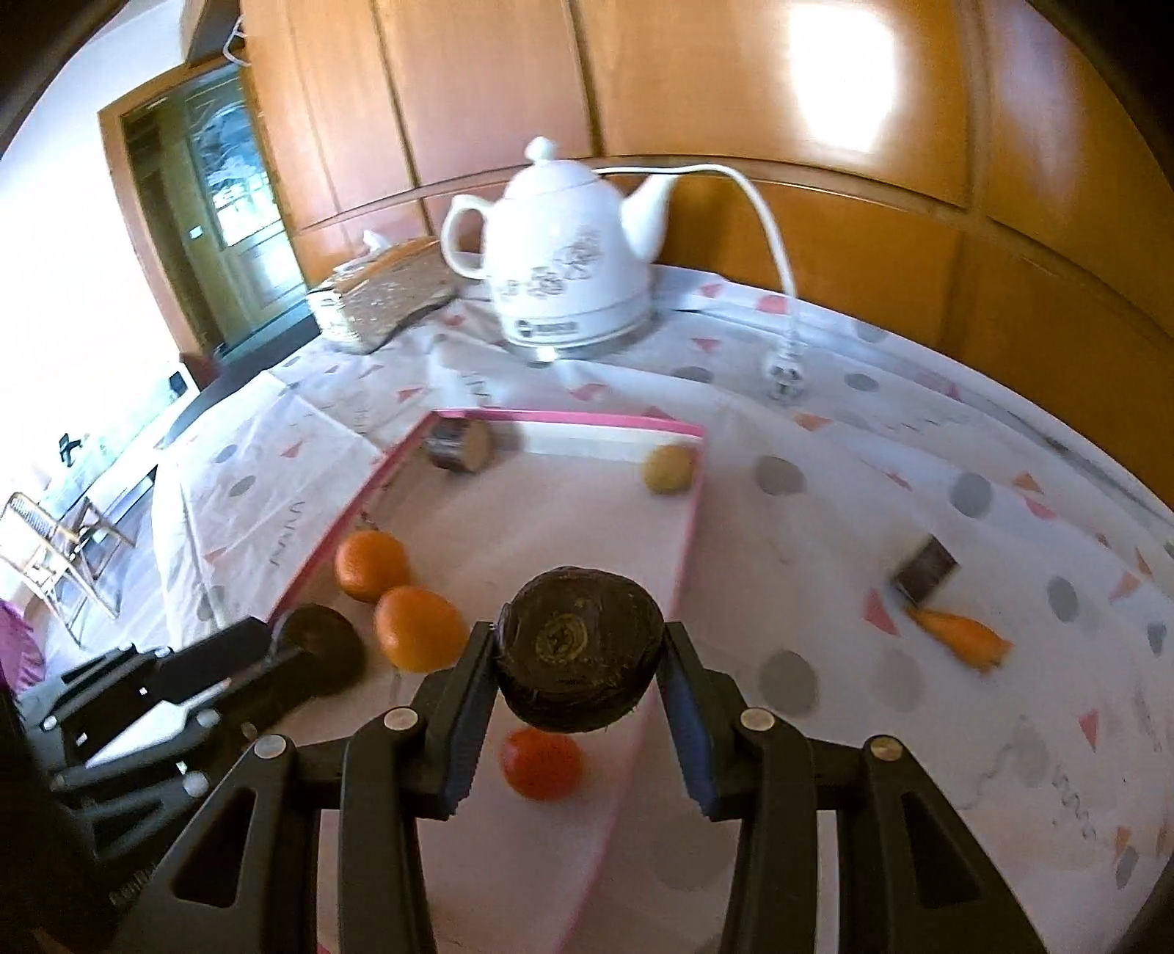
**How wide is the dark cut cylinder at pixel (580, 637) where the fingers would close on it?**
About 4.0 cm.

**Depth comparison between the dark cut cylinder at pixel (580, 637) and the patterned cloth at pixel (899, 445): which is farther?**
The patterned cloth.

